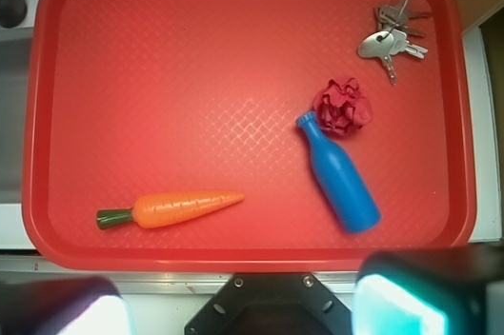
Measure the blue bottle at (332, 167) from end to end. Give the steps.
Real size: about 11.3 cm
Opposite edges: (303, 114), (366, 229)
Apparent size = sqrt((366 - 303)^2 + (229 - 114)^2) = 131 px
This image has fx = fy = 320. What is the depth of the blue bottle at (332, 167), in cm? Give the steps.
Distance = focal length * real size / apparent size = 320 * 11.3 / 131 = 27.6 cm
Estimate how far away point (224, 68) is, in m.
0.295
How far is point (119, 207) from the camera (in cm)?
28.4
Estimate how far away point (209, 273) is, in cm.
28.4
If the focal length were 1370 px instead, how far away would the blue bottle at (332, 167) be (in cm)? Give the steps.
Distance = focal length * real size / apparent size = 1370 * 11.3 / 131 = 118.2 cm
